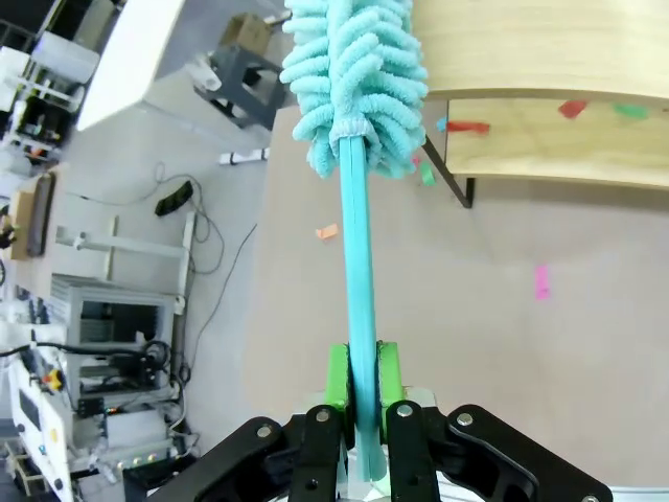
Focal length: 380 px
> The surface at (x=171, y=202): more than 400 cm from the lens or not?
no
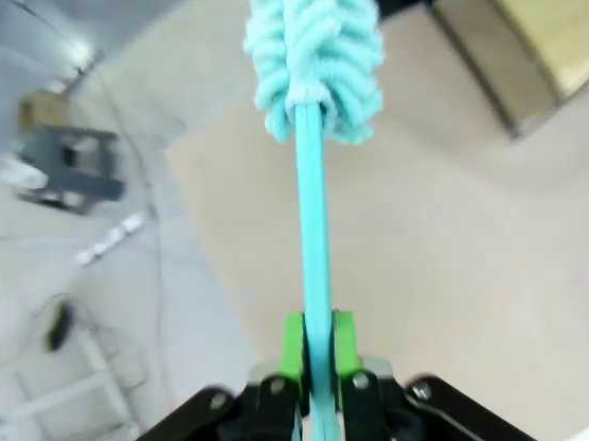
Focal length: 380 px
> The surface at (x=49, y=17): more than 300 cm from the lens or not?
no
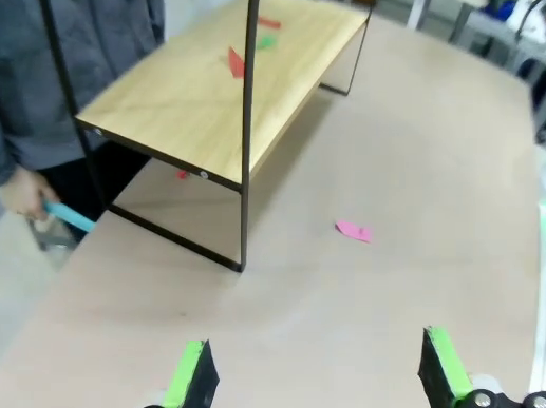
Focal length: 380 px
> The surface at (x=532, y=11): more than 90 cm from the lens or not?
yes
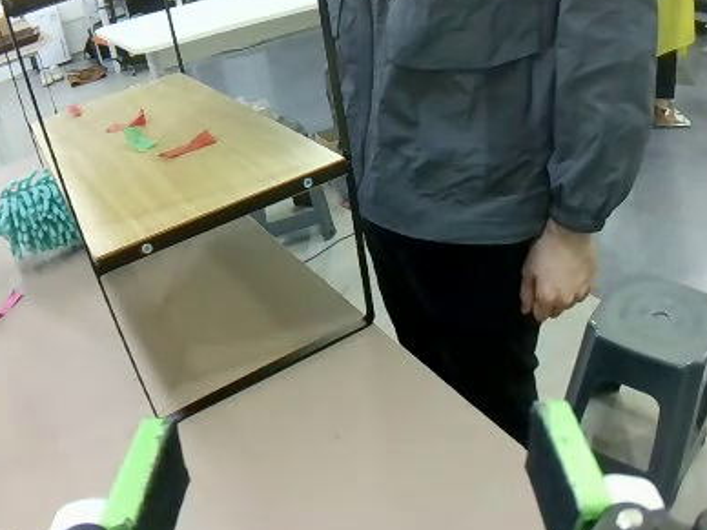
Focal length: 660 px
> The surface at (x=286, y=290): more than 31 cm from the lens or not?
yes
